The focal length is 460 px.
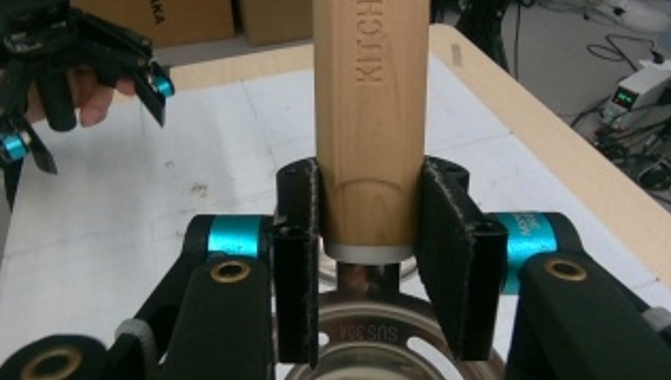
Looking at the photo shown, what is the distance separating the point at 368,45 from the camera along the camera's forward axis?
94 millimetres

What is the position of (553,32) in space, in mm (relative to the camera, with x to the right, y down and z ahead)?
(968, -702, 2067)

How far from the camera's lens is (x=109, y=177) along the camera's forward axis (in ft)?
1.467

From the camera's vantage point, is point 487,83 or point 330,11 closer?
point 330,11

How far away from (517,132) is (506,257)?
49.3cm

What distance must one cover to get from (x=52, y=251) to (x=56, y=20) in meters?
0.189

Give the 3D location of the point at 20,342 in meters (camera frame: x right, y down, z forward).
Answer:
(-0.227, 0.110, 0.325)

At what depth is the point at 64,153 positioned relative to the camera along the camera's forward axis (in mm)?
473

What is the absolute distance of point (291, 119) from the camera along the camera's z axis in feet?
1.694

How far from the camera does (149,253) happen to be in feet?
1.255

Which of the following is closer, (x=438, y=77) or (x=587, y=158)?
(x=587, y=158)

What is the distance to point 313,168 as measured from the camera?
99 mm

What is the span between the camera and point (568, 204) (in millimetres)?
428

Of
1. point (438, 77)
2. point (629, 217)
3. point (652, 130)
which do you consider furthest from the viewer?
point (652, 130)

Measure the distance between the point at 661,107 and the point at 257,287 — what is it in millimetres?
1873

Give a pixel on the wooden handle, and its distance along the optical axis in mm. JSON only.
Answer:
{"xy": [370, 62], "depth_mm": 94}

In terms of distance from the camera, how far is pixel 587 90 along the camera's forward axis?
1.748 meters

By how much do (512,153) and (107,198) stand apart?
1.324ft
